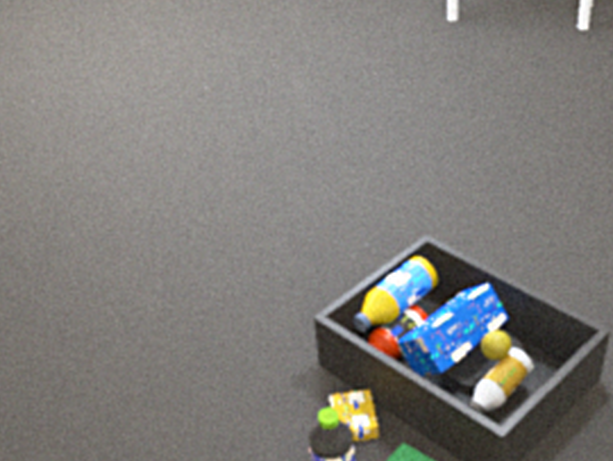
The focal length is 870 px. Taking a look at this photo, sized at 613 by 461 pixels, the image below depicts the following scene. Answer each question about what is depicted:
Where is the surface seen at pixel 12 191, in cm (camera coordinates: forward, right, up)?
(210.0, -67.8, 8.5)

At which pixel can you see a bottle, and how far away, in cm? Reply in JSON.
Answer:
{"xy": [396, 294], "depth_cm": 153.0}

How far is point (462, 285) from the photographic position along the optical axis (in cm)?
162.2

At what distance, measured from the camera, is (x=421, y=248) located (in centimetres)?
163.4

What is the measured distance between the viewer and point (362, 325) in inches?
59.63

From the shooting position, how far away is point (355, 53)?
99.43 inches

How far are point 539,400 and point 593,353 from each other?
15.9cm

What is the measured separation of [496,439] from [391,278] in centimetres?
38.9

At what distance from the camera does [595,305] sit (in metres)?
1.631

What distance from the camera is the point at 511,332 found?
158.0cm

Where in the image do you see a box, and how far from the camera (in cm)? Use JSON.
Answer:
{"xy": [452, 330], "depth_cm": 146.2}

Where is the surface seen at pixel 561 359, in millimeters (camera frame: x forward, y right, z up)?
(1513, 454, -228)

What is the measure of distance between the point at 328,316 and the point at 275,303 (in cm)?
23.2

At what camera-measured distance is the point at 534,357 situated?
1533 millimetres

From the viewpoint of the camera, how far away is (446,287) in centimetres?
166.1

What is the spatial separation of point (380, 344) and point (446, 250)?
0.226m
